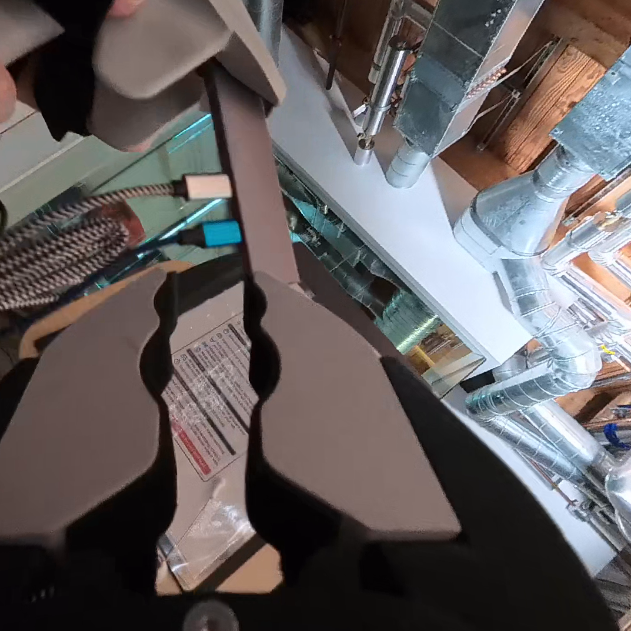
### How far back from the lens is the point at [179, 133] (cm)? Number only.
440.5

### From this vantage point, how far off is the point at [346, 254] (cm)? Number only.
424.5

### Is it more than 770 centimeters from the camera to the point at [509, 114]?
nope

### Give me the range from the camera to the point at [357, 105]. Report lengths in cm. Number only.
349.6

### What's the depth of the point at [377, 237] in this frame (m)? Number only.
3.134

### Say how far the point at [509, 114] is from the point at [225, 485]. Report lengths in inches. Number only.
127.9

